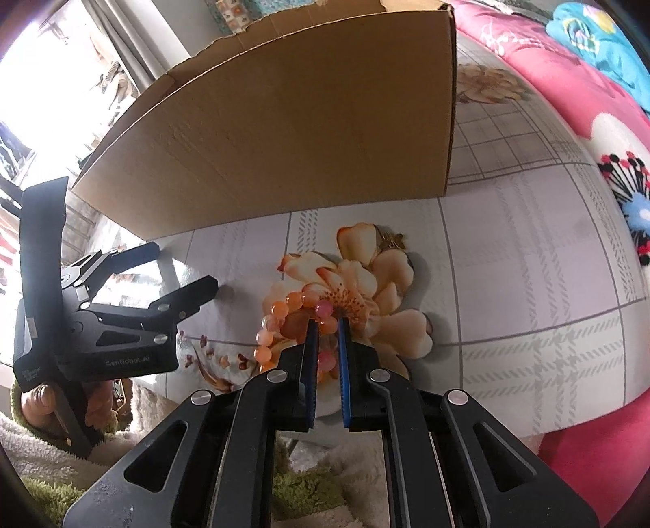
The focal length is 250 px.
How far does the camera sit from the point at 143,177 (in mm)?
122

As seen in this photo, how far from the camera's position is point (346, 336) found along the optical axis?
99mm

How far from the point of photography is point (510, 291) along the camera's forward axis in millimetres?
103

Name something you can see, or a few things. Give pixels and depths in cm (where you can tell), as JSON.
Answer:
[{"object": "small gold trinket", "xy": [390, 239], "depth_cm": 14.0}, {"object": "shaggy rug", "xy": [308, 487]}, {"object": "tiled tabletop", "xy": [508, 264], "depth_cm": 10.8}]

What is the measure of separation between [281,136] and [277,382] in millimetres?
103

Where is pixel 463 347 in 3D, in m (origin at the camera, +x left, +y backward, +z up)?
(-0.064, -0.105, -0.039)

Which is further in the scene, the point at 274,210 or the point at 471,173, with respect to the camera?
the point at 274,210

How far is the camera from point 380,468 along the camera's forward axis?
0.306ft

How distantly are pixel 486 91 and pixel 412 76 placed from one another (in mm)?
163

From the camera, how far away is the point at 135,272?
0.684ft

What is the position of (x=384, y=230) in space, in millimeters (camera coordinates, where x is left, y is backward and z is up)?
(-31, -144, 21)

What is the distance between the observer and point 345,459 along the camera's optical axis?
100 mm

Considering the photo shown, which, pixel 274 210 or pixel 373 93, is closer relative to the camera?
pixel 373 93

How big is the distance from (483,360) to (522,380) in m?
0.03

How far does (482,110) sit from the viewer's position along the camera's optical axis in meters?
0.15

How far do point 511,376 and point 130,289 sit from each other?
32.3 cm

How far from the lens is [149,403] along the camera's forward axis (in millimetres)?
144
